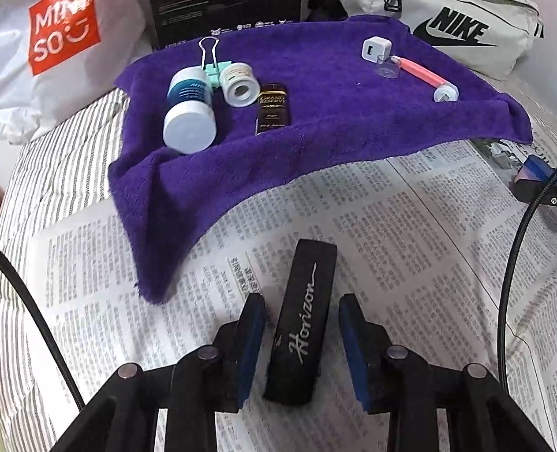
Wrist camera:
[request] Does the white charger cube at 376,50 sit beyond the 6 in mark from the camera?
[reply] Yep.
[request] Next: the pink-and-grey stick at 416,72 or the white-capped blue tube at 188,109, which is closer to the camera?
[reply] white-capped blue tube
[request] Depth check: which is nearer the camera, the surface at 211,24 or the newspaper at 394,208?
[reply] newspaper at 394,208
[request] Estimate the distance from the camera to the surface at 313,291. In inches, please. No need to be exact. Leave out the unit.
[reply] 5
[request] Which of the surface at 170,319 and the surface at 480,52 is at the front, depth-wise?
[reply] surface at 170,319
